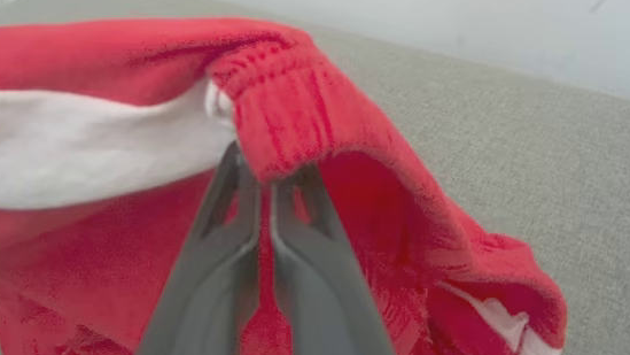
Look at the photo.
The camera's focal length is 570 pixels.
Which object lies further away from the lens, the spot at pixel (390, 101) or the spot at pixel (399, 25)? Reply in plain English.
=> The spot at pixel (399, 25), by depth.
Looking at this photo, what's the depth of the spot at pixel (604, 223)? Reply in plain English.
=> I'd estimate 11.9 inches.
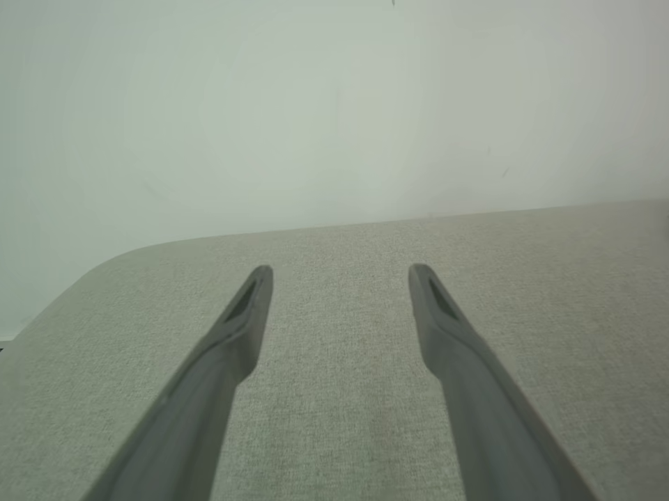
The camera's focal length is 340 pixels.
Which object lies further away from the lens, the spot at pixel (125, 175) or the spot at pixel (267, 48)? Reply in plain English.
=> The spot at pixel (125, 175), by depth.
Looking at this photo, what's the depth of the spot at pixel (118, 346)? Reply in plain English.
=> I'd estimate 10.7 inches.
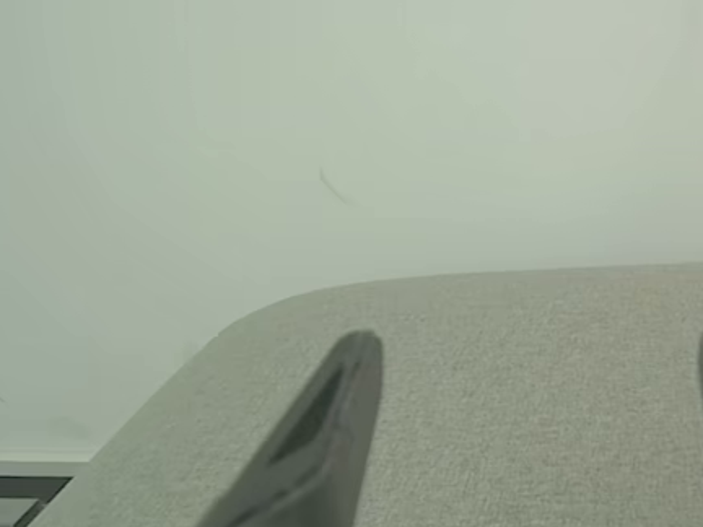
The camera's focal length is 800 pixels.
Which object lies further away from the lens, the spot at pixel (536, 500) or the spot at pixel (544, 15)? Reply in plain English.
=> The spot at pixel (544, 15), by depth.
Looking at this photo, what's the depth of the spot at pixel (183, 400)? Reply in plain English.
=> I'd estimate 19.6 inches.
